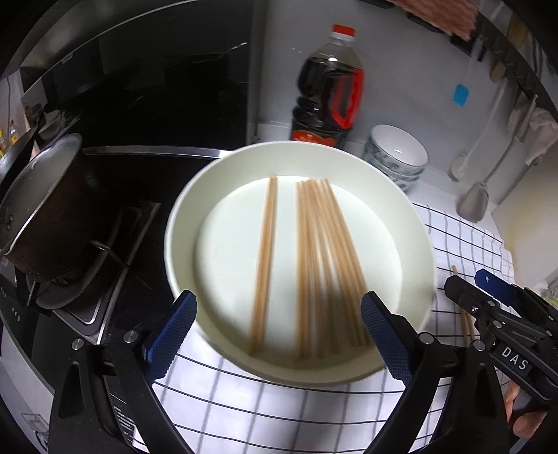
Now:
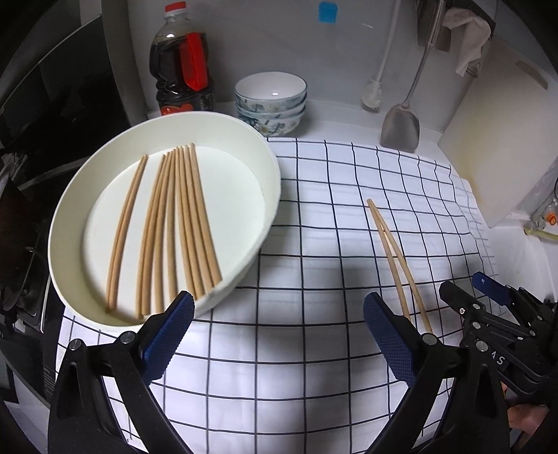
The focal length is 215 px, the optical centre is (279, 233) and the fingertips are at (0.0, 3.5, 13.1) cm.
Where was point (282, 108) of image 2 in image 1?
[411, 172]
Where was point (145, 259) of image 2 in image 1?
[304, 289]
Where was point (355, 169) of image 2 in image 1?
[446, 237]
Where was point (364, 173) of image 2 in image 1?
[451, 241]
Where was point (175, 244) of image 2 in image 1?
[332, 282]
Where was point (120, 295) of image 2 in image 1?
[268, 327]
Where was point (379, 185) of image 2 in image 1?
[459, 253]
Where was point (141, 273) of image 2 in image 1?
[300, 303]
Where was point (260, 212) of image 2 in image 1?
[398, 269]
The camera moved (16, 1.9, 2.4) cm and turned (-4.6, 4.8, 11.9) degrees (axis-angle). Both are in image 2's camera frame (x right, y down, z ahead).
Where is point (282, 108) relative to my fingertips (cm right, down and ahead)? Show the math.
In image 1: (411, 172)
Lens distortion: too large to triangulate
Depth by eye ≈ 27.4 cm
Right of the camera ≈ 0.5 cm
Down from the camera ≈ -18.2 cm
Offset = (right, down, depth) − fingertips = (0.5, -18.2, 27.4) − (0.0, 3.5, 13.1) = (0.5, -21.7, 14.3) cm
Between the fingers? no
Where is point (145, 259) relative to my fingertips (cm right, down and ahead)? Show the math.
In image 1: (304, 289)
Lens distortion: too large to triangulate
Depth by eye ≈ 19.3 cm
Right of the camera ≈ -14.0 cm
Down from the camera ≈ 2.7 cm
Offset = (right, down, depth) − fingertips = (-14.0, 2.7, 19.3) − (0.0, 3.5, 13.1) = (-14.0, -0.8, 6.2) cm
Between the fingers? no
